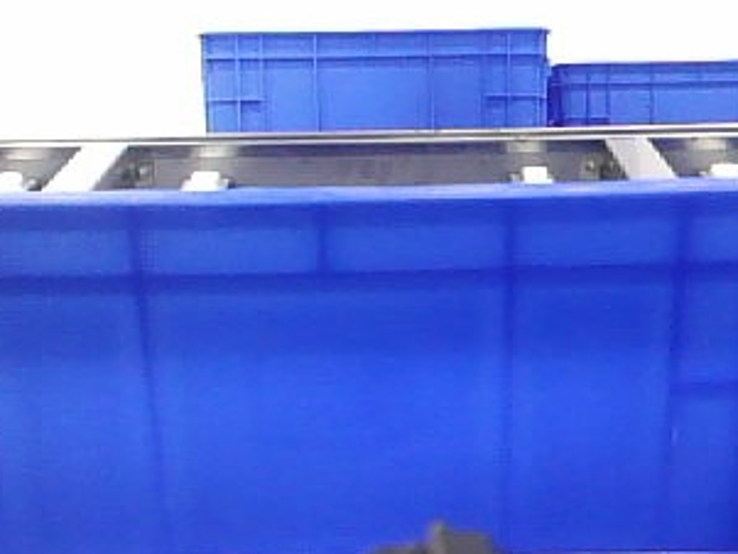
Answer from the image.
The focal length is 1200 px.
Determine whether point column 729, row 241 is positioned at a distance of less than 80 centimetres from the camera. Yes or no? Yes
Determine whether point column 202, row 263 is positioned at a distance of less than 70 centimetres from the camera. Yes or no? Yes
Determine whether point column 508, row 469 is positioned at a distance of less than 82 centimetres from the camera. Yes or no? Yes
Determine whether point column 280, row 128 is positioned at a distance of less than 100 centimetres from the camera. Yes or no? No
